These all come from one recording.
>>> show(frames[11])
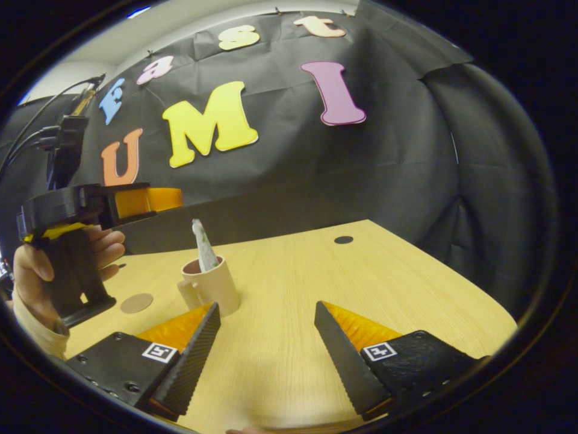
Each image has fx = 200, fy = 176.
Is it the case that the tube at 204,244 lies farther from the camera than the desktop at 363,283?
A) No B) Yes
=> A
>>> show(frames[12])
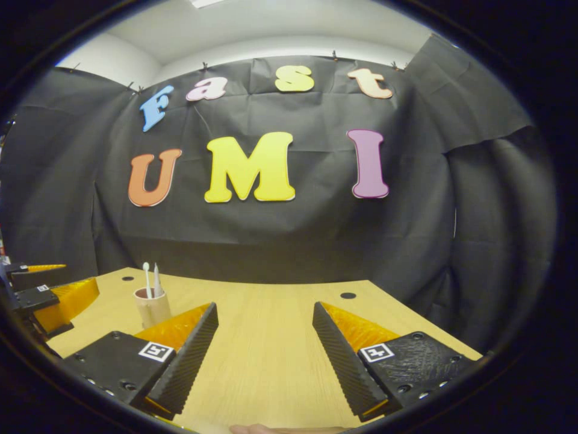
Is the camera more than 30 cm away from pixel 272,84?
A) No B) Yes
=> B
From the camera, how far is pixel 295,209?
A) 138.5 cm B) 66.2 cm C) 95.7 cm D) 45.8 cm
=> B
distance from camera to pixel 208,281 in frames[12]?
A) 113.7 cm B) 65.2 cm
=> B
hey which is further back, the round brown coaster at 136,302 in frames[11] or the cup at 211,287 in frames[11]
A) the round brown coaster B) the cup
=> A
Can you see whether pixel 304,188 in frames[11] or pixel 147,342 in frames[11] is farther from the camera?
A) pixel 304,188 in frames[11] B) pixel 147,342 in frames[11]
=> A
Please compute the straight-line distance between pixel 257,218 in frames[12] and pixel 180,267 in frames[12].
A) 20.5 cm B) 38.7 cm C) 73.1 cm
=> B
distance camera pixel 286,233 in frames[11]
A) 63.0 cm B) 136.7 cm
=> A
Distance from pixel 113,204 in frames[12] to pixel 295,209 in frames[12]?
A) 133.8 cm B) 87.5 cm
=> B
